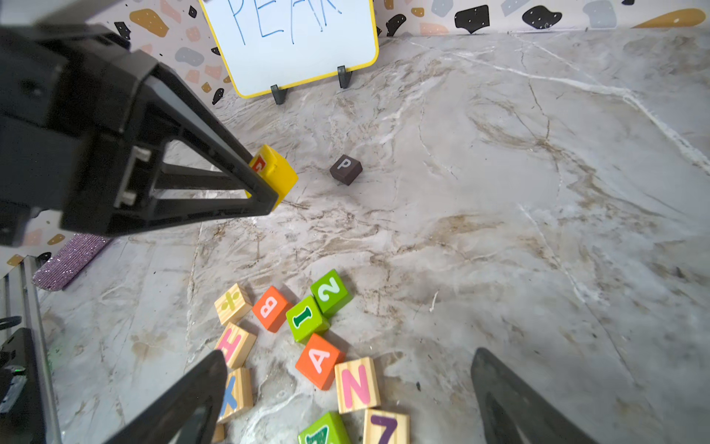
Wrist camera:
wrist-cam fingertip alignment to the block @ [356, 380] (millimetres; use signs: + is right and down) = [4, 97]
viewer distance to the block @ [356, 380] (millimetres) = 188
